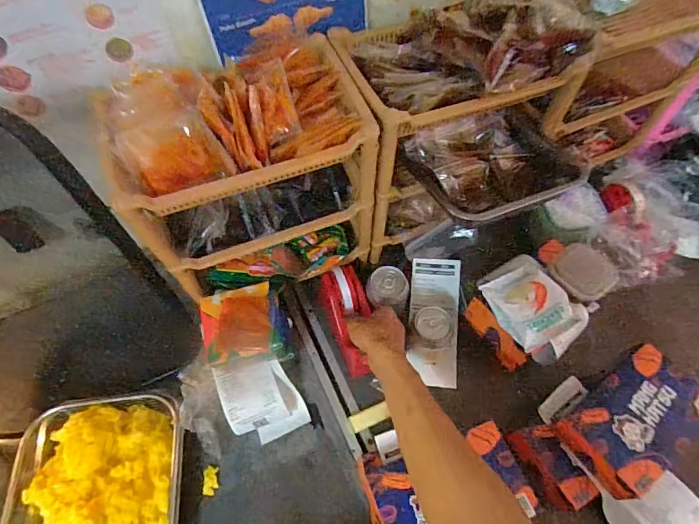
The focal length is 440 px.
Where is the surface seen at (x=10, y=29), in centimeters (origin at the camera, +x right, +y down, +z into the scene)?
(-34.2, -23.4, 43.9)

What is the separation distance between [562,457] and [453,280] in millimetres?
291

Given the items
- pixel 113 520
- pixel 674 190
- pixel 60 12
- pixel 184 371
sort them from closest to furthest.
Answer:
pixel 60 12, pixel 113 520, pixel 184 371, pixel 674 190

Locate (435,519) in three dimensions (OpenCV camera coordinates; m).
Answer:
(0.073, 0.219, 0.370)

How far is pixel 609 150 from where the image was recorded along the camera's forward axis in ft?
2.716

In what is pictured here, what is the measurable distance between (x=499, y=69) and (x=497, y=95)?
0.029m

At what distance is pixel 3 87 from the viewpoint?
465 mm

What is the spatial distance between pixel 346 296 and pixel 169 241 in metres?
0.255

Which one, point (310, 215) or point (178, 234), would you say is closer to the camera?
point (178, 234)

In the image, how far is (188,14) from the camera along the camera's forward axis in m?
0.486

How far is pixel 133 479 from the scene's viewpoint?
543mm

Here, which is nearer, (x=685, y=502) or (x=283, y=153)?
(x=283, y=153)

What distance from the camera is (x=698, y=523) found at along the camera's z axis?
0.539 metres

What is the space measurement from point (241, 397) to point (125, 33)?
46.7cm

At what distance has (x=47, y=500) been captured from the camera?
51.8 cm

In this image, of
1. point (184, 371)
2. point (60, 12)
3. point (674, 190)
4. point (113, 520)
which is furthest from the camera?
point (674, 190)

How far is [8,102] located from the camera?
0.476m

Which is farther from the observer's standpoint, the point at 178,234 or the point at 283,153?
the point at 178,234

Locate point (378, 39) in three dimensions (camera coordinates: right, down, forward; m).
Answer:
(0.037, -0.281, 0.553)

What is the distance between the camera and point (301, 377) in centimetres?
66.7

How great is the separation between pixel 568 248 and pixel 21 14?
27.89 inches

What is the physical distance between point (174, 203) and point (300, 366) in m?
0.326

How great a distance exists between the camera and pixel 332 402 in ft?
2.146
